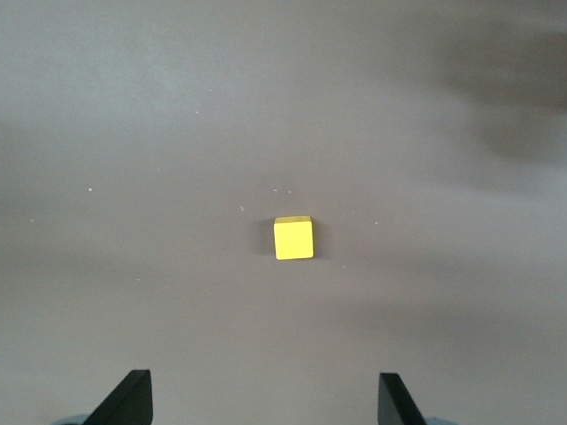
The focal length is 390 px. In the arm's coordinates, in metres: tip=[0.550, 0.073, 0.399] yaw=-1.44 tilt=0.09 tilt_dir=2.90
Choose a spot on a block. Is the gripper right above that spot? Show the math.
Block: at (292, 239)
Where the gripper would land: (292, 234)
Error right in the picture ≈ 0.001 m
Error up in the picture ≈ -0.007 m
Picture right, in the arm's axes = (cos(yaw), sin(yaw)) = (cos(-1.44), sin(-1.44)) = (0.130, -0.991)
Picture up, in the arm's axes = (-sin(yaw), cos(yaw)) = (0.991, 0.130)
Move = error right · picture right + error up · picture up = 0.001 · (0.130, -0.991) + (-0.007) · (0.991, 0.130) = (-0.007, -0.002) m
Goal = tip + move = (0.550, 0.073) + (-0.007, -0.002) = (0.543, 0.071) m
Distance to move = √((-0.007)² + (-0.002)²) = 0.007 m
Lined up (within 0.02 m)? 0.007 < 0.02, so yes
